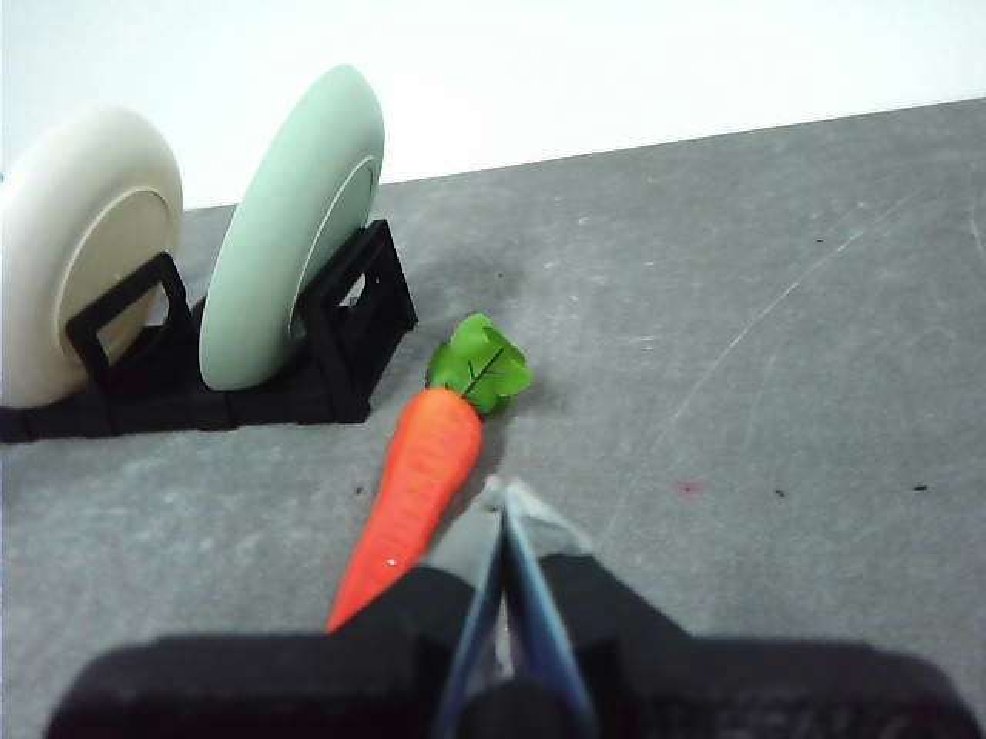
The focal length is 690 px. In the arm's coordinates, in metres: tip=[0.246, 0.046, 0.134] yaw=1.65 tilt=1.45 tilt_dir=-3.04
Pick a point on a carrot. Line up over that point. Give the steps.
Carrot: at (478, 370)
Where the gripper would land: below the image
Error right in the image: about -0.027 m
Error up in the image: about 0.203 m
Image right, in the arm's axes = (cos(yaw), sin(yaw)) = (cos(1.65), sin(1.65)) = (-0.079, 0.997)
Image up, in the arm's axes = (-sin(yaw), cos(yaw)) = (-0.997, -0.079)
Move = error right * image right + error up * image up = -0.027 * (-0.079, 0.997) + 0.203 * (-0.997, -0.079) = (-0.200, -0.043) m
New position = tip + move = (0.246, 0.046) + (-0.200, -0.043) = (0.046, 0.003) m
Length of the move = sqrt((-0.200)^2 + (-0.043)^2) = 0.205 m
Lined up before moving (within 0.02 m)? 0.205 >= 0.02, so no
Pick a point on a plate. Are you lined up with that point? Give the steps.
Plate: at (313, 188)
Where the gripper would land: below the image
Error right in the image: about -0.089 m
Error up in the image: about 0.224 m
Image right, in the arm's axes = (cos(yaw), sin(yaw)) = (cos(1.65), sin(1.65)) = (-0.079, 0.997)
Image up, in the arm's axes = (-sin(yaw), cos(yaw)) = (-0.997, -0.079)
Move = error right * image right + error up * image up = -0.089 * (-0.079, 0.997) + 0.224 * (-0.997, -0.079) = (-0.216, -0.106) m
New position = tip + move = (0.246, 0.046) + (-0.216, -0.106) = (0.030, -0.060) m
Length of the move = sqrt((-0.216)^2 + (-0.106)^2) = 0.241 m
Lined up (within 0.02 m)? 0.241 >= 0.02, so no
